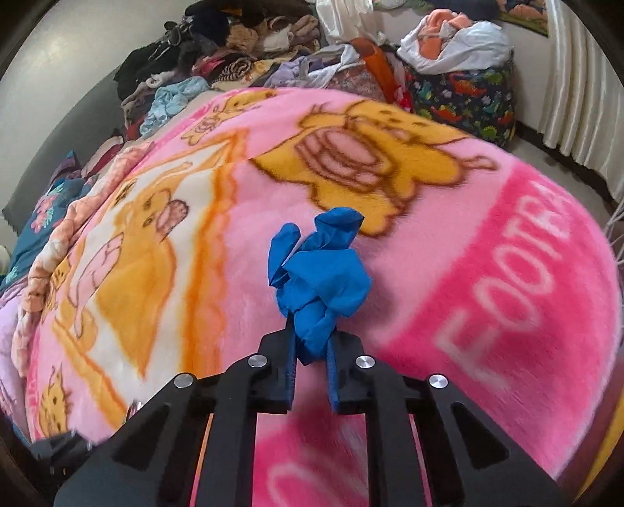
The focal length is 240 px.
[request] So how far away from us is the spot at pixel x=478, y=160 in this picture? Give it in inches. Format: JSON
[reply] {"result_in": 6.0}
[request] Locate the crumpled blue glove and estimate the distance from the camera (inches). Format: JSON
[reply] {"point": [319, 273], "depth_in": 4.0}
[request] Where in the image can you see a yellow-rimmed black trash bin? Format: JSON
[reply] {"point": null}
[request] Point to a pink blanket, then give the depth in inches. Format: JSON
[reply] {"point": [507, 296], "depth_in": 3.9}
